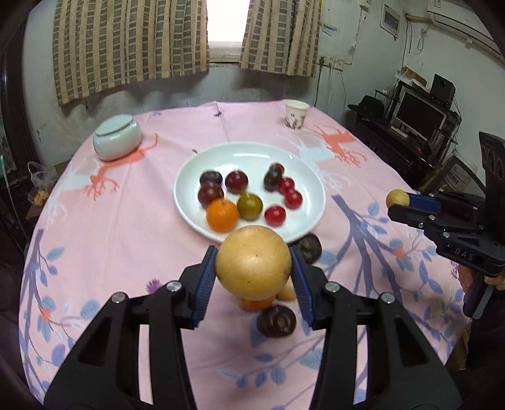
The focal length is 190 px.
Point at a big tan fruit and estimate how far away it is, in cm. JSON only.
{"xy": [253, 259], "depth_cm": 9.5}
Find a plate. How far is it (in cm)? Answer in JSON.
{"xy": [253, 158], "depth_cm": 40.4}
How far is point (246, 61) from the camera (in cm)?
81.9
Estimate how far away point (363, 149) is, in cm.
49.9
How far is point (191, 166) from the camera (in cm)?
34.6
